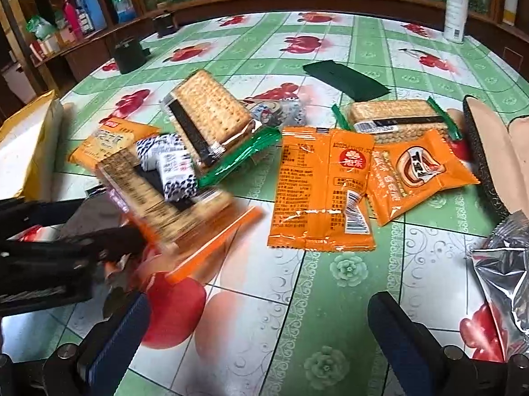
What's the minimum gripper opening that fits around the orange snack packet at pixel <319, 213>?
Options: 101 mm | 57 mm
57 mm
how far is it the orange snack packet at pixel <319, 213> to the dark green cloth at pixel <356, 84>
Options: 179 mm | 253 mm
179 mm
